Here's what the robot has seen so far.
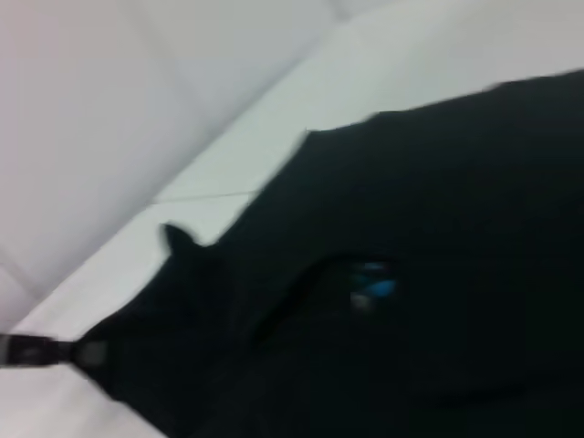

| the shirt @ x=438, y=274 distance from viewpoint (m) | 0.379 |
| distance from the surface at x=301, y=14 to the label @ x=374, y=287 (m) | 0.821 |
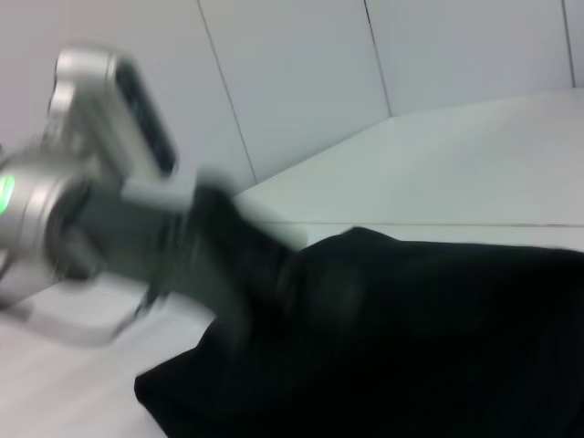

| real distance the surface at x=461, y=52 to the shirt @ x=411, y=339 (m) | 0.887 |
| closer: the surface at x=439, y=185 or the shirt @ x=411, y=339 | shirt @ x=411, y=339 |
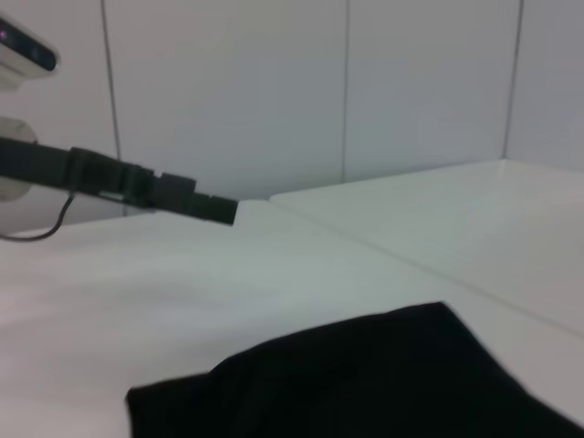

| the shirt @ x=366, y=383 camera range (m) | 0.380 |
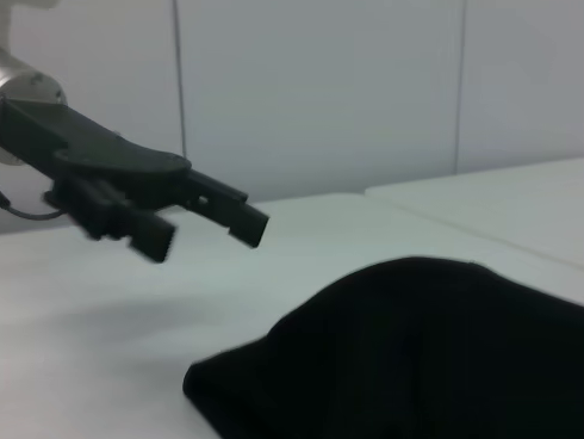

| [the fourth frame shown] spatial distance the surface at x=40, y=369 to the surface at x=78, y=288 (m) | 0.140 |
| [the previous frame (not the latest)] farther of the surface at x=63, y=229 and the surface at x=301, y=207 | surface at x=301, y=207 |
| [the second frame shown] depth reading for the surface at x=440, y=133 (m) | 0.965 |
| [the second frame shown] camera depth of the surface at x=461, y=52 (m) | 1.103 |
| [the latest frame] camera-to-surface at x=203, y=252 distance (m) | 0.658 |
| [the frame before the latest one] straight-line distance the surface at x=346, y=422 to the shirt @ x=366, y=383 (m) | 0.047 |
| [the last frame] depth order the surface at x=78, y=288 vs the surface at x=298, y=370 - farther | surface at x=78, y=288 |
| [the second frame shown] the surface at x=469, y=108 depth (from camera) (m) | 1.114 |
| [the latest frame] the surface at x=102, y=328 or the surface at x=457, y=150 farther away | surface at x=457, y=150 |
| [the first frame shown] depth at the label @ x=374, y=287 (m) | 0.405 |
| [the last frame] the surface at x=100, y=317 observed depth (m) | 0.507 |
